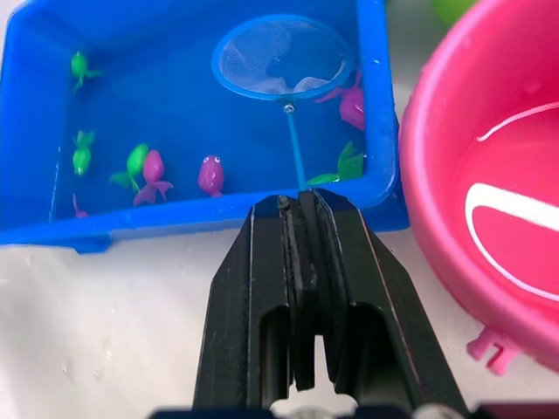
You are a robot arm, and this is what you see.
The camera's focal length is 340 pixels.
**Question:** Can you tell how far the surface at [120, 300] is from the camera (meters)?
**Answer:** 0.244

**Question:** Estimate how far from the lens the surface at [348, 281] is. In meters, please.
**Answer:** 0.061

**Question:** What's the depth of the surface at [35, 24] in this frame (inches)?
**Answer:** 10.1

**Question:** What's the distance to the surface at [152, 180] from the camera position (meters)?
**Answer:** 0.231

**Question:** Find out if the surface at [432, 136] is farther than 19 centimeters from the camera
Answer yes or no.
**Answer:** No

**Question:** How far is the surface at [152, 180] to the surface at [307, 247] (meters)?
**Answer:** 0.187

